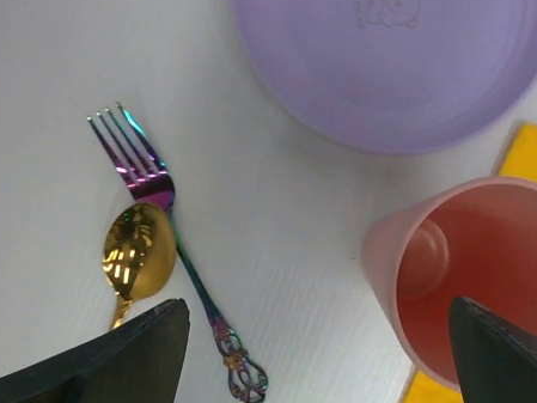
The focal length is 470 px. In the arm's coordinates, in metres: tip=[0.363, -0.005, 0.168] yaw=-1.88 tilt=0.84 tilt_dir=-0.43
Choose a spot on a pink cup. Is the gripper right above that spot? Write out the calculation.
Pink cup: at (502, 243)
Going straight down, the gripper lands at: (290, 271)
Error right in the picture ≈ 0.106 m
Error up in the picture ≈ 0.018 m
Picture right, in the arm's axes = (cos(yaw), sin(yaw)) = (cos(-1.88), sin(-1.88)) = (-0.304, -0.953)
Picture up, in the arm's axes = (-sin(yaw), cos(yaw)) = (0.953, -0.304)
Move = error right * picture right + error up * picture up = 0.106 * (-0.304, -0.953) + 0.018 * (0.953, -0.304) = (-0.015, -0.106) m
Target = tip + move = (0.363, -0.005) + (-0.015, -0.106) = (0.348, -0.111) m
Distance to move = sqrt((-0.015)^2 + (-0.106)^2) = 0.107 m
Lined up (within 0.02 m)? 0.107 >= 0.02, so no
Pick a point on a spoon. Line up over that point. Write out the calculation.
Spoon: at (138, 250)
Going straight down, the gripper lands at: (290, 271)
Error right in the picture ≈ -0.087 m
Error up in the picture ≈ 0.015 m
Picture right, in the arm's axes = (cos(yaw), sin(yaw)) = (cos(-1.88), sin(-1.88)) = (-0.304, -0.953)
Picture up, in the arm's axes = (-sin(yaw), cos(yaw)) = (0.953, -0.304)
Move = error right * picture right + error up * picture up = -0.087 * (-0.304, -0.953) + 0.015 * (0.953, -0.304) = (0.041, 0.078) m
Target = tip + move = (0.363, -0.005) + (0.041, 0.078) = (0.404, 0.073) m
Distance to move = sqrt(0.041^2 + 0.078^2) = 0.088 m
Already lined up (within 0.02 m)? 0.088 >= 0.02, so no
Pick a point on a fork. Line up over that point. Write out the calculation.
Fork: at (141, 166)
Going straight down, the gripper lands at: (290, 271)
Error right in the picture ≈ -0.090 m
Error up in the picture ≈ 0.066 m
Picture right, in the arm's axes = (cos(yaw), sin(yaw)) = (cos(-1.88), sin(-1.88)) = (-0.304, -0.953)
Picture up, in the arm's axes = (-sin(yaw), cos(yaw)) = (0.953, -0.304)
Move = error right * picture right + error up * picture up = -0.090 * (-0.304, -0.953) + 0.066 * (0.953, -0.304) = (0.090, 0.066) m
Target = tip + move = (0.363, -0.005) + (0.090, 0.066) = (0.453, 0.061) m
Distance to move = sqrt(0.090^2 + 0.066^2) = 0.112 m
Already lined up (within 0.02 m)? 0.112 >= 0.02, so no
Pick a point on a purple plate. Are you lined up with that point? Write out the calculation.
Purple plate: at (394, 57)
Going straight down, the gripper lands at: (290, 271)
Error right in the picture ≈ 0.066 m
Error up in the picture ≈ 0.135 m
Picture right, in the arm's axes = (cos(yaw), sin(yaw)) = (cos(-1.88), sin(-1.88)) = (-0.304, -0.953)
Picture up, in the arm's axes = (-sin(yaw), cos(yaw)) = (0.953, -0.304)
Move = error right * picture right + error up * picture up = 0.066 * (-0.304, -0.953) + 0.135 * (0.953, -0.304) = (0.109, -0.104) m
Target = tip + move = (0.363, -0.005) + (0.109, -0.104) = (0.472, -0.109) m
Distance to move = sqrt(0.109^2 + (-0.104)^2) = 0.151 m
Lined up (within 0.02 m)? 0.151 >= 0.02, so no
